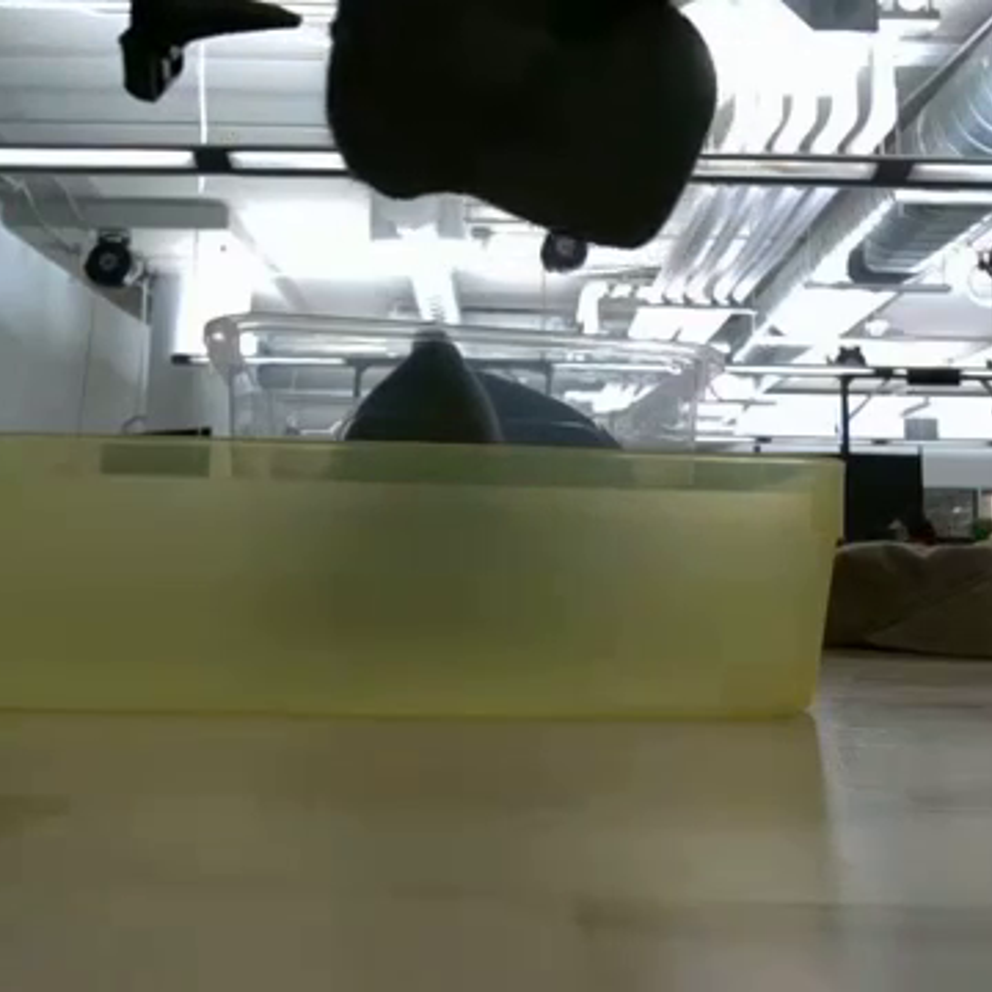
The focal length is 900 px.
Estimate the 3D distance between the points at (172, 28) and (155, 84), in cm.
3.5
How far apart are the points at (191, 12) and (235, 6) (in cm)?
2.4
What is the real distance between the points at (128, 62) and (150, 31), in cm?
2.1
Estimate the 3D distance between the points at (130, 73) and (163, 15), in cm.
4.2
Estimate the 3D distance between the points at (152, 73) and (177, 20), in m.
0.035
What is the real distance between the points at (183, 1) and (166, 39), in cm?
2.3
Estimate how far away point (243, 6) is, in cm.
50.5
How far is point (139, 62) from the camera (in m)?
0.516
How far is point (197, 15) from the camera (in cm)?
50.1
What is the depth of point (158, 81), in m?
0.523
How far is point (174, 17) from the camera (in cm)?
50.0
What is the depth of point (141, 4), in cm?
50.3
